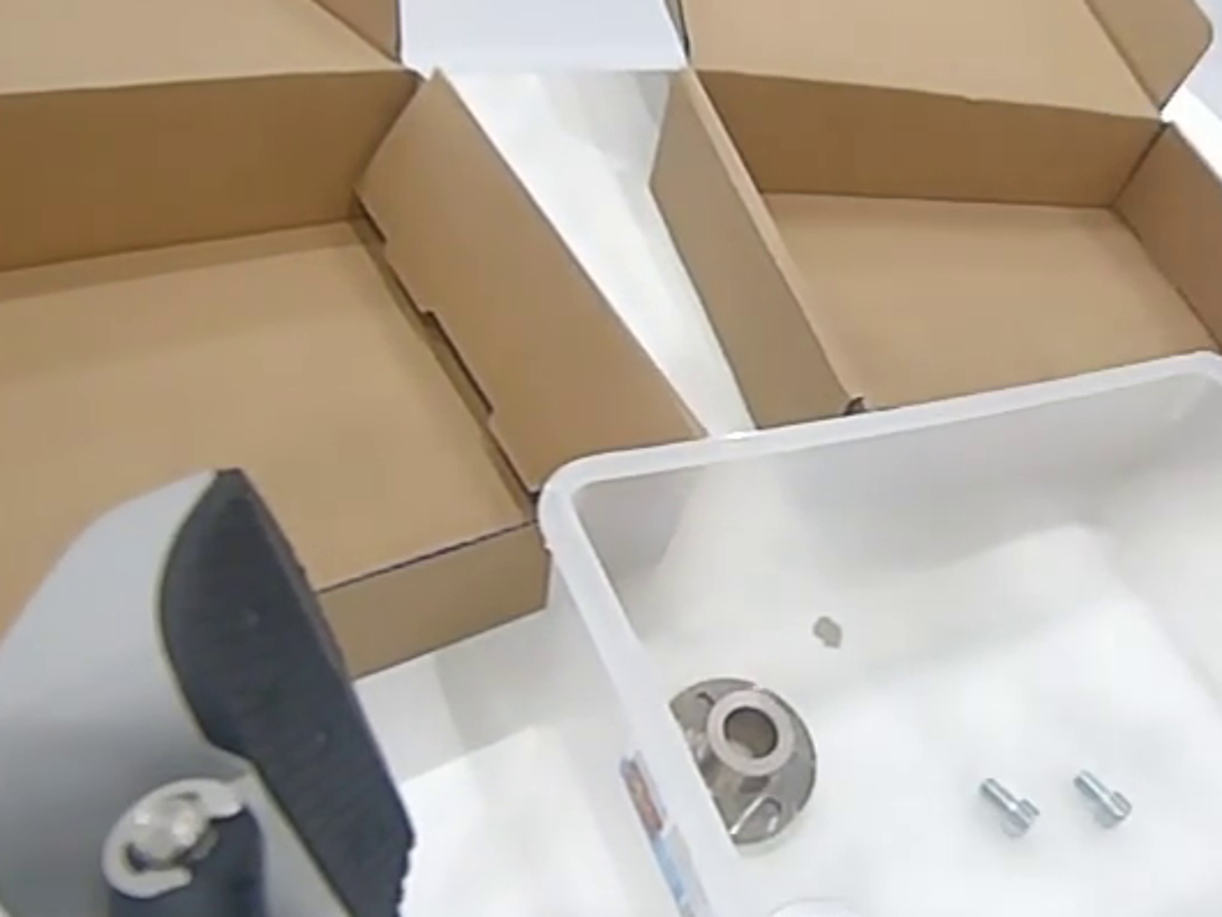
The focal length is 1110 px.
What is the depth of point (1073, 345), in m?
0.59
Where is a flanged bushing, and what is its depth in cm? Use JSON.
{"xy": [749, 751], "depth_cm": 38.2}
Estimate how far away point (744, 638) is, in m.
0.42
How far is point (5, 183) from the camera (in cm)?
37.6
